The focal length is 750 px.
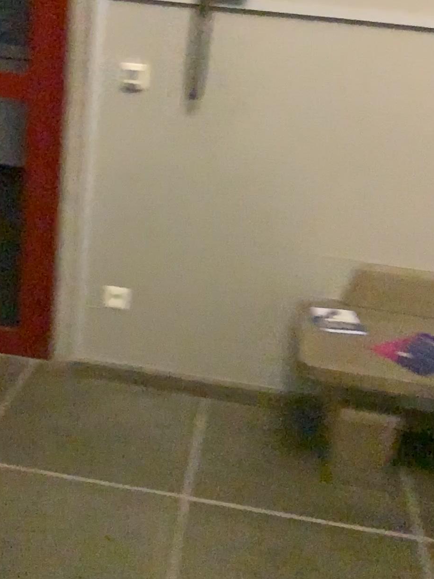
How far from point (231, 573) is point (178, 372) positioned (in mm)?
962

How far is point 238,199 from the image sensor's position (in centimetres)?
260

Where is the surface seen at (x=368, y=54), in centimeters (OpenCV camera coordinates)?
(49, -75, 240)

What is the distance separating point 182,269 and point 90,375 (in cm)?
56

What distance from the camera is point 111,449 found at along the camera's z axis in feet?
8.06

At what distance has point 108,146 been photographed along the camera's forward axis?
257 centimetres

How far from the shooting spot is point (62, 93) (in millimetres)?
2511

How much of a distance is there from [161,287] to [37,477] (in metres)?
0.82

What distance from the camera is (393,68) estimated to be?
7.90ft

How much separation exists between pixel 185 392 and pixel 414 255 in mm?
970

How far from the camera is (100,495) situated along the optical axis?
2236 millimetres

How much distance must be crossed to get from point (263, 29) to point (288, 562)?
5.25 ft

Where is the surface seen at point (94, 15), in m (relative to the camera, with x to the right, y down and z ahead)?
(-0.40, -0.90, 2.41)

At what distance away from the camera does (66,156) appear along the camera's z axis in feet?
8.49

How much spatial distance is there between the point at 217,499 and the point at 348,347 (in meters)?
0.60

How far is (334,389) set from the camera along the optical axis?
2247 mm

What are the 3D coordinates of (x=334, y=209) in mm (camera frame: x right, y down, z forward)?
(400, -274, 2596)

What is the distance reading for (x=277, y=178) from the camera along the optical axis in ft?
8.42
